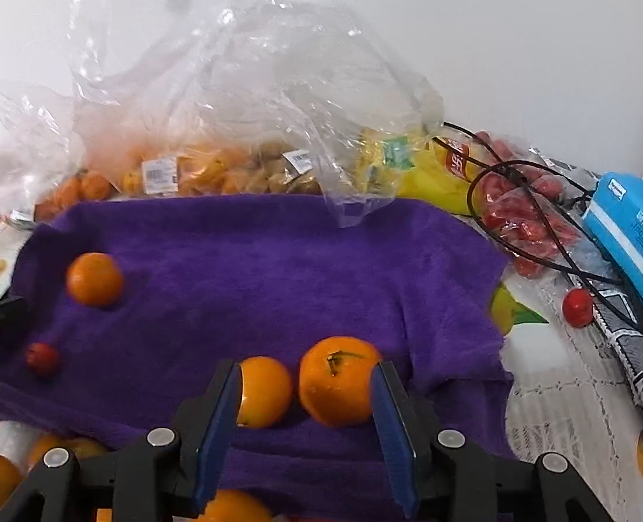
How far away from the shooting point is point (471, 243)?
0.249 meters

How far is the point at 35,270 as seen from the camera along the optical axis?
233 mm

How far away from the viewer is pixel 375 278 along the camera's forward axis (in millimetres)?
249

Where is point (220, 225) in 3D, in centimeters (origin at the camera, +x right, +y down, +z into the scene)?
(-8.4, -3.0, 29.1)

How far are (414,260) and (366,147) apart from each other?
0.122 metres

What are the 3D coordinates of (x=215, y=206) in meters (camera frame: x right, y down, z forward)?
(-0.087, -0.046, 0.288)

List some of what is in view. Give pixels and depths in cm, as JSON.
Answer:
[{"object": "stem", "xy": [334, 360], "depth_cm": 15.6}]

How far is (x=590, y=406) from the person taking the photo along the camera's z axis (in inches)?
6.24

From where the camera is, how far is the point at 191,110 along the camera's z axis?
291 mm

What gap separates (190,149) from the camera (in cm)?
32.8

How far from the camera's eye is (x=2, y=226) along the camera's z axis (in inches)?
14.44

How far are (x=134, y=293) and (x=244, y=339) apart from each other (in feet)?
0.341

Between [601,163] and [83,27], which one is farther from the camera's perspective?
[601,163]

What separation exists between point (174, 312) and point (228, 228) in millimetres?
90

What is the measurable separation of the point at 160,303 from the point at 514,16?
1.501ft

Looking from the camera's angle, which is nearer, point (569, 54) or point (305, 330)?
point (305, 330)

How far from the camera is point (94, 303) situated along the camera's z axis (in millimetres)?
222

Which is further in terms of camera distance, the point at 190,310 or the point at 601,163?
the point at 601,163
